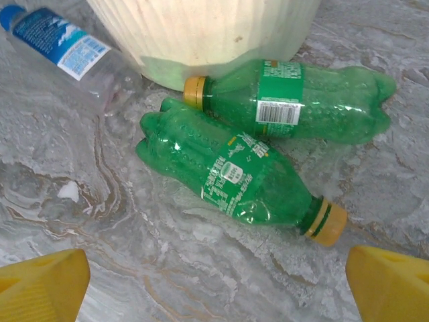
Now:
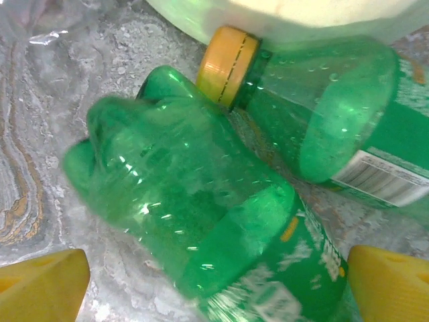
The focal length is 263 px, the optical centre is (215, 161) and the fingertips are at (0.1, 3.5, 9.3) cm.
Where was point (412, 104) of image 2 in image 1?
[272, 75]
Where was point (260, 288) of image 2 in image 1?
[222, 166]
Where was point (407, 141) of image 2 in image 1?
[276, 89]
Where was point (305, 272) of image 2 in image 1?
[242, 155]
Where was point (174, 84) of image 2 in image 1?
[172, 103]
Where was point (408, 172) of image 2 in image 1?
[284, 103]
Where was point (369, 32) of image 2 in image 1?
[253, 57]
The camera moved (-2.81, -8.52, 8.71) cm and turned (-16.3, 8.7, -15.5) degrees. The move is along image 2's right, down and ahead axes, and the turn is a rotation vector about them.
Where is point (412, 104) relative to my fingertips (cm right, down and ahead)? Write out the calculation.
Same point in image 1: (272, 75)
Lens distortion: small
Without the rotation = (272, 75) rotated by (16.3, -8.7, 15.5) degrees = (270, 2)
Disparity in x = 270 − 412 = -142 px
Pixels from centre = 270 − 215 = 55 px
Depth = (focal length × move right − pixels from centre × move ahead) / disparity = (263 × (-2.81) − 55 × 8.71) / (-142) = (-739.03 − 479.05) / (-142) = -1218.08 / (-142) = 8.6 cm
Right of the camera = (x − centre x) × depth / focal length = (412 − 215) × 8.6 / 263 = 6.4 cm
Down from the camera = (y − centre y) × depth / focal length = (104 − 161) × 8.6 / 263 = -1.9 cm
From the fingertips = (right, down, depth) − fingertips = (6.4, -1.9, 8.6) − (0.1, 3.5, 9.3) = (6.3, -5.4, -0.7) cm
Between the fingers? no
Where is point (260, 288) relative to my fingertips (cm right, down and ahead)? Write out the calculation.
Same point in image 1: (222, 166)
Lens distortion: small
Without the rotation = (222, 166) rotated by (16.3, -8.7, 15.5) degrees = (190, 86)
Disparity in y = 86 − 288 = -202 px
Pixels from centre = 86 − 161 = -75 px
Depth = (focal length × move down − pixels from centre × move ahead) / disparity = (263 × (-8.52) − (-75) × 8.71) / (-202) = (-2240.76 − (-653.25)) / (-202) = -1587.51 / (-202) = 7.9 cm
Right of the camera = (x − centre x) × depth / focal length = (260 − 215) × 7.9 / 263 = 1.4 cm
Down from the camera = (y − centre y) × depth / focal length = (288 − 161) × 7.9 / 263 = 3.8 cm
From the fingertips = (right, down, depth) − fingertips = (1.4, 3.8, 7.9) − (0.1, 3.5, 9.3) = (1.3, 0.3, -1.4) cm
Between the fingers? yes
